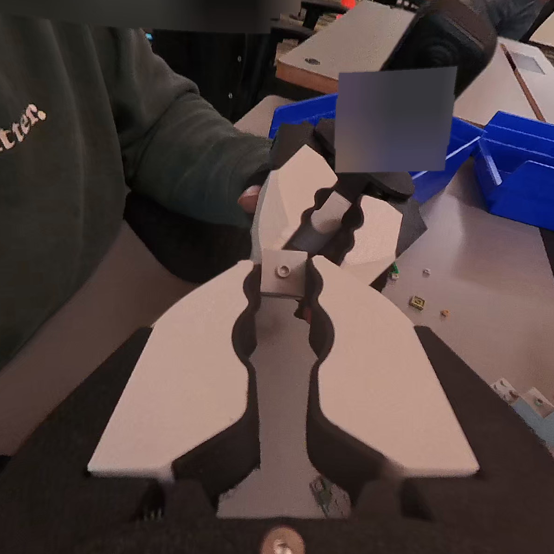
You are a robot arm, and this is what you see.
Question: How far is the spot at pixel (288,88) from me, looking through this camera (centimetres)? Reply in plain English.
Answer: Along the camera's viewing axis, the spot at pixel (288,88) is 84.3 centimetres out.

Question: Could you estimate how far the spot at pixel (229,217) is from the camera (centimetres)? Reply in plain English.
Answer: The spot at pixel (229,217) has a depth from the camera of 39.7 centimetres.

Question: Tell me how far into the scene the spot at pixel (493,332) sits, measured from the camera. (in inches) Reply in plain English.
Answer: The camera is separated from the spot at pixel (493,332) by 16.9 inches.

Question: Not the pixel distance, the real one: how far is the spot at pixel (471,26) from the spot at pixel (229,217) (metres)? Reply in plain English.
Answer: Taking depth into account, the spot at pixel (471,26) and the spot at pixel (229,217) are 0.264 metres apart.

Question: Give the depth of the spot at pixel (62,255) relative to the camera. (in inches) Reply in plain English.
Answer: From the lens, the spot at pixel (62,255) is about 13.1 inches away.

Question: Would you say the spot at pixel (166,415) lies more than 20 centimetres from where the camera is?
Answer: Nope

